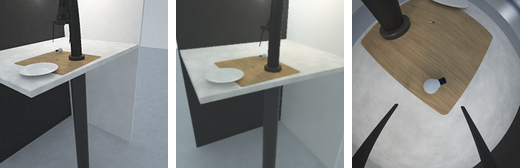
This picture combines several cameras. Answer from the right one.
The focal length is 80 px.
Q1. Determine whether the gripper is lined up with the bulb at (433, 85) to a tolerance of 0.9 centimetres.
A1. No.

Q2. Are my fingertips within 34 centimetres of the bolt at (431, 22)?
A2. Yes.

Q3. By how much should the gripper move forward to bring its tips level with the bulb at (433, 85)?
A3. Roughly 3.5 centimetres ahead of the tips.

